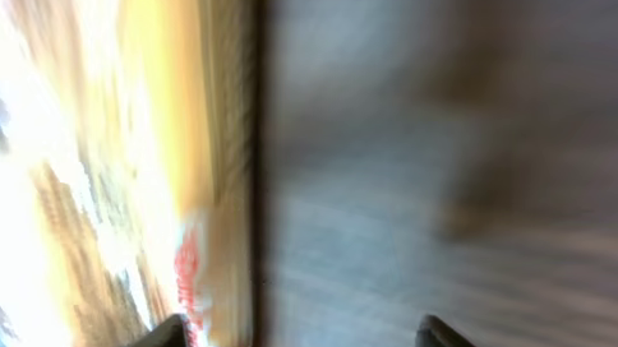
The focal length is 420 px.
> What's the camera depth reading for point 410,295?
[A] 5in
[B] 3in
[C] 7in
A
> dist point 410,295 to point 533,59?
[A] 4in
[B] 10in
[C] 3in
[D] 6in
C
> How far is it from point 361,176 over to point 598,95?
[A] 4in
[B] 2in
B
> What is the depth value of point 361,176?
[A] 7in
[B] 4in
B
> point 552,18 further than 6in from cam
[A] Yes
[B] No
B
